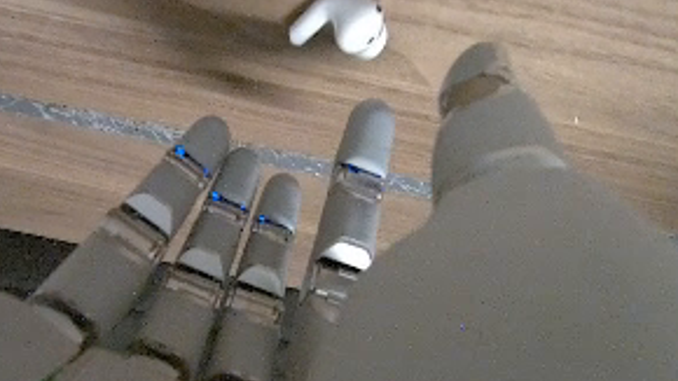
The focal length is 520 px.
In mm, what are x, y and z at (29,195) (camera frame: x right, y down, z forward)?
(-238, 3, 375)

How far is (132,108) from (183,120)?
0.025 m

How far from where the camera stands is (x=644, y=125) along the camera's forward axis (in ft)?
0.694

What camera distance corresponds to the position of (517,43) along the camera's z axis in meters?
0.180

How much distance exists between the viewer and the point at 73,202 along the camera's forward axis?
0.376m

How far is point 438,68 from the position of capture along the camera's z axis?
7.67 inches

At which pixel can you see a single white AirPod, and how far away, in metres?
(340, 24), 0.163 metres

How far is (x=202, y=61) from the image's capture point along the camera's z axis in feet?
0.674

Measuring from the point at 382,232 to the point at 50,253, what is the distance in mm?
349

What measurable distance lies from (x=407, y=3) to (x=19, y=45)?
6.12 inches

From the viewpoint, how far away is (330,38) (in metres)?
0.186

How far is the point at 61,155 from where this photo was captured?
0.300 meters

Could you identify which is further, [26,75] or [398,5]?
[26,75]

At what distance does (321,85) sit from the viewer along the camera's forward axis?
211 mm

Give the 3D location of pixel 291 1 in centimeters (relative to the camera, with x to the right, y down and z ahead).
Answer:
(-1.7, -5.4, 17.4)

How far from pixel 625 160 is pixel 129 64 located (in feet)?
0.673
